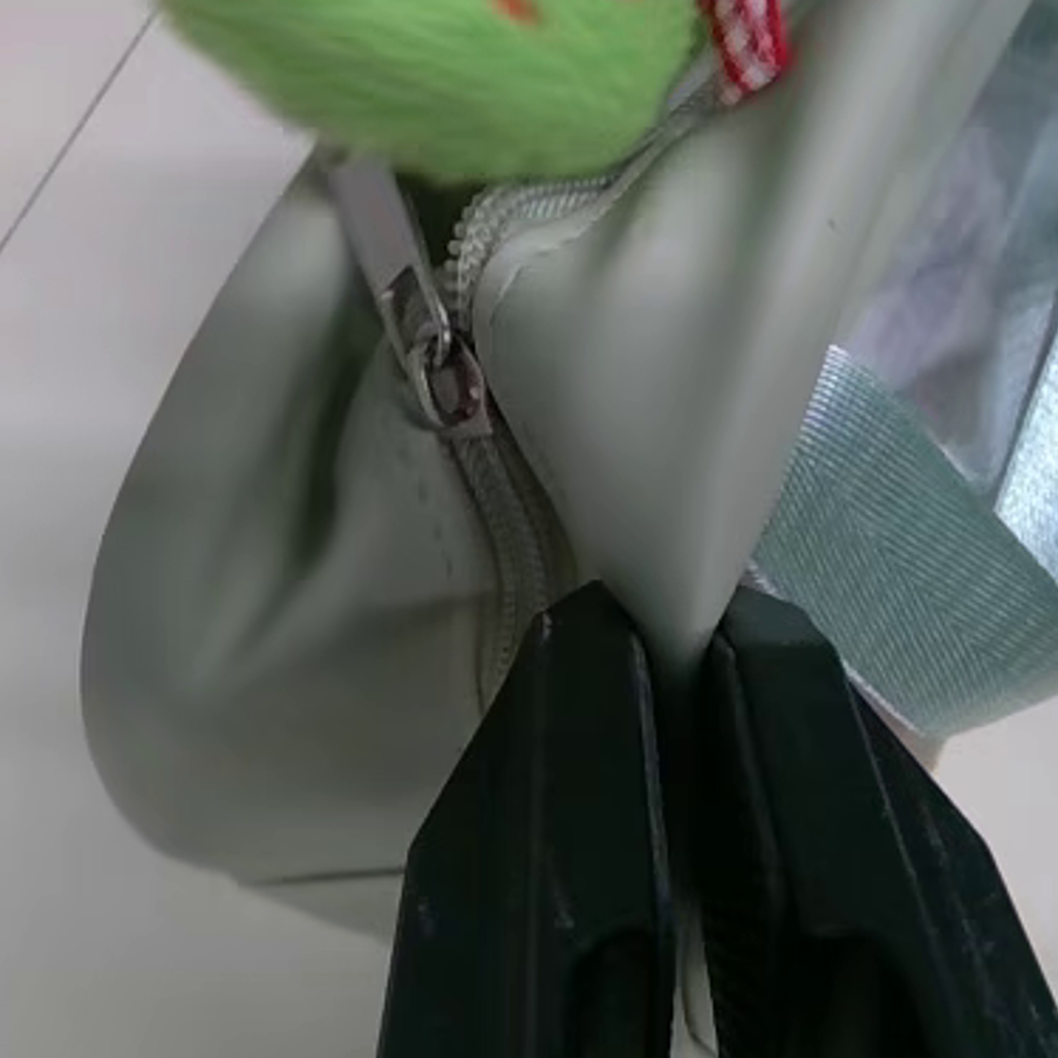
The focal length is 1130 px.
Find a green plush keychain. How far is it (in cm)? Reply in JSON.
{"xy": [456, 41], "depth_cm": 7.8}
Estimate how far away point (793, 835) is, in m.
0.064
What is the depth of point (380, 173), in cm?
9.1
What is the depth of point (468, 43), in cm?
7.8
